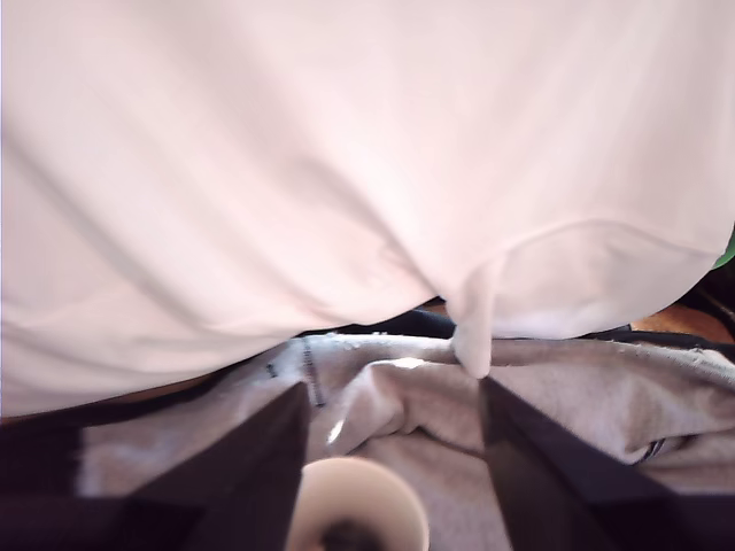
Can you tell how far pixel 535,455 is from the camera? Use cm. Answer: about 9.2 cm
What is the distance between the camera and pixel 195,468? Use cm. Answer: about 8.9 cm
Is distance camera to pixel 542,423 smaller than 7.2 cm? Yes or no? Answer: no
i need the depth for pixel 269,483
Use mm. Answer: about 101 mm
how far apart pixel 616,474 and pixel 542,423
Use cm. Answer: about 2.1 cm
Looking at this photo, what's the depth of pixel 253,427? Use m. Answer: about 0.105 m
